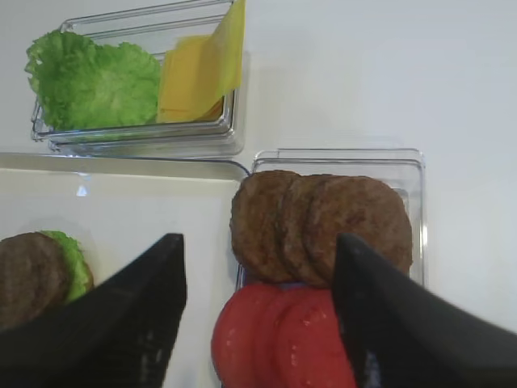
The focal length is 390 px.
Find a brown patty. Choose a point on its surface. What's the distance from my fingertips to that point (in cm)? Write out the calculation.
Where the fingertips would meet: pixel (259, 262), depth ≈ 12.2 cm
Brown patty: pixel (358, 205), depth ≈ 30.5 cm
Forward = object depth - fingertip depth = 30.5 - 12.2 = 18.3 cm
Right of the fingertips ≈ 7.6 cm
Down from the fingertips ≈ -0.7 cm
Total distance = √(forward² + right² + down²) = √(18.3² + 7.6² + (-0.7)²) = 19.8 cm
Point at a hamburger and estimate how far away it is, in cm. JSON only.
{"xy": [45, 272], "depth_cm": 34.6}
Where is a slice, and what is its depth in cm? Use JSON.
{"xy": [237, 321], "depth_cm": 27.8}
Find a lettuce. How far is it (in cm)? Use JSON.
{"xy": [89, 85], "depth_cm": 41.4}
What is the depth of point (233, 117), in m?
0.352
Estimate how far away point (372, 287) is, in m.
0.086
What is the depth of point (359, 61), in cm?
39.5
